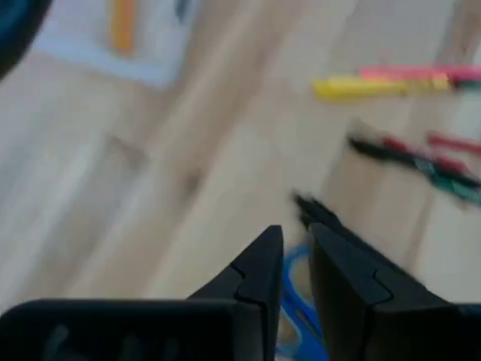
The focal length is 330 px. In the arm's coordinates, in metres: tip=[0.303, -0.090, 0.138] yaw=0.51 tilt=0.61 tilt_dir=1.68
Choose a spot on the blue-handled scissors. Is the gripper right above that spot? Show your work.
Blue-handled scissors: pixel (309, 340)
Where the gripper would land: (232, 246)
Offset right in the image ≈ 0.057 m
Offset up in the image ≈ -0.068 m
Image right, in the arm's axes = (cos(yaw), sin(yaw)) = (cos(0.51), sin(0.51)) = (0.873, 0.488)
Image up, in the arm's axes = (-sin(yaw), cos(yaw)) = (-0.488, 0.873)
Move = offset right * image right + offset up * image up = 0.057 * (0.873, 0.488) + (-0.068) * (-0.488, 0.873) = (0.083, -0.032) m
Target = tip + move = (0.303, -0.090) + (0.083, -0.032) = (0.386, -0.122) m
Distance to move = sqrt(0.083^2 + (-0.032)^2) = 0.089 m
Lined up (within 0.02 m)? 0.089 >= 0.02, so no
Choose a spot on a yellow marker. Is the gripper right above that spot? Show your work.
Yellow marker: pixel (340, 86)
Where the gripper would land: (232, 246)
Offset right in the image ≈ 0.088 m
Offset up in the image ≈ 0.137 m
Image right, in the arm's axes = (cos(yaw), sin(yaw)) = (cos(0.51), sin(0.51)) = (0.873, 0.488)
Image up, in the arm's axes = (-sin(yaw), cos(yaw)) = (-0.488, 0.873)
Move = offset right * image right + offset up * image up = 0.088 * (0.873, 0.488) + 0.137 * (-0.488, 0.873) = (0.010, 0.163) m
Target = tip + move = (0.303, -0.090) + (0.010, 0.163) = (0.313, 0.073) m
Distance to move = sqrt(0.010^2 + 0.163^2) = 0.163 m
Lined up (within 0.02 m)? 0.163 >= 0.02, so no
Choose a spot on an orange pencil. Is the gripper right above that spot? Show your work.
Orange pencil: pixel (117, 34)
Where the gripper would land: (232, 246)
Offset right in the image ≈ -0.095 m
Offset up in the image ≈ 0.162 m
Image right, in the arm's axes = (cos(yaw), sin(yaw)) = (cos(0.51), sin(0.51)) = (0.873, 0.488)
Image up, in the arm's axes = (-sin(yaw), cos(yaw)) = (-0.488, 0.873)
Move = offset right * image right + offset up * image up = -0.095 * (0.873, 0.488) + 0.162 * (-0.488, 0.873) = (-0.162, 0.095) m
Target = tip + move = (0.303, -0.090) + (-0.162, 0.095) = (0.141, 0.005) m
Distance to move = sqrt((-0.162)^2 + 0.095^2) = 0.188 m
Lined up (within 0.02 m)? 0.188 >= 0.02, so no
